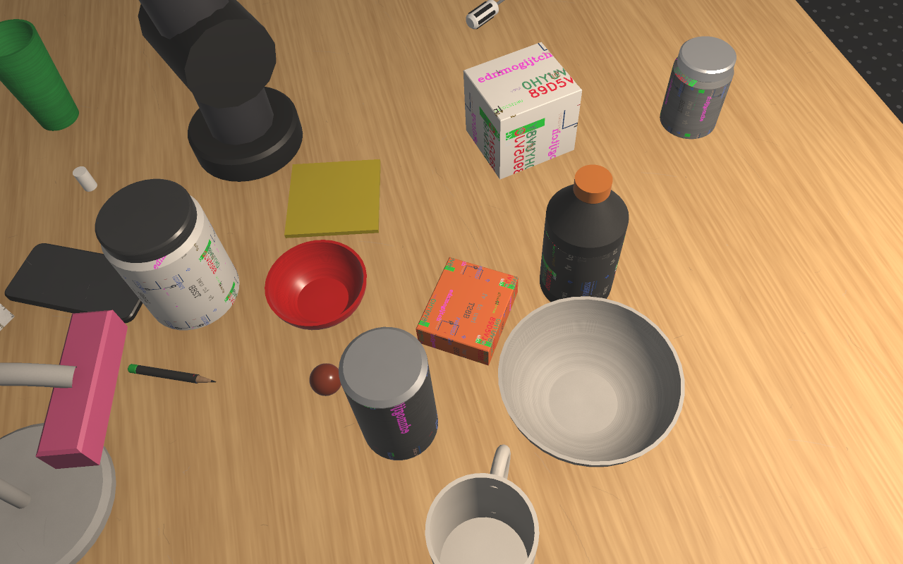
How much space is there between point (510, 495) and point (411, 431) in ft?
0.323

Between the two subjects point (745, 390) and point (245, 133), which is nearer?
point (745, 390)

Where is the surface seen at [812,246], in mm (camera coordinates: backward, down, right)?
(-700, -35, 356)

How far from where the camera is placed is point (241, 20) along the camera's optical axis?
645 millimetres

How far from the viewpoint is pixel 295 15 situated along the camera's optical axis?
93.7 cm

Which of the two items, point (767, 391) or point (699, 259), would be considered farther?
point (699, 259)

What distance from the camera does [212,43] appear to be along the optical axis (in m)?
0.642

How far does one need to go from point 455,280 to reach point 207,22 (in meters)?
0.322

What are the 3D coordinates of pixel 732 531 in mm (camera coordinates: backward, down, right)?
(-559, 197, 222)

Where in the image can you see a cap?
(85,178)

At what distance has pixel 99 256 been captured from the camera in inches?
28.63

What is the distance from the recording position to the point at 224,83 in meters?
0.678

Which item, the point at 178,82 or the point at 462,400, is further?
the point at 178,82

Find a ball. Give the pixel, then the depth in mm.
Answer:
[325,379], 618 mm

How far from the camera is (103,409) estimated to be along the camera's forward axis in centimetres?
41.1

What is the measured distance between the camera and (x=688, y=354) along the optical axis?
644 millimetres

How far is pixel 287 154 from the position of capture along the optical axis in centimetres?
78.2

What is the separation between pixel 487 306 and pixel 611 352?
0.118 metres

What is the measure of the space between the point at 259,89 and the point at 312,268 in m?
0.187
